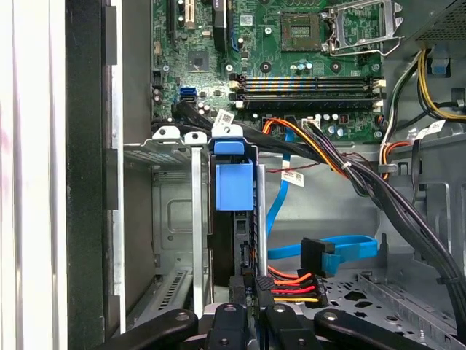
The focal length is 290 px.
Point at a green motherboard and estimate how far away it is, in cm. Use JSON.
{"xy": [272, 40], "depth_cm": 30.8}
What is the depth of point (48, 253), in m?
0.317
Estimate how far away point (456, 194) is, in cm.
21.3
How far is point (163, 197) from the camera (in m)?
0.312
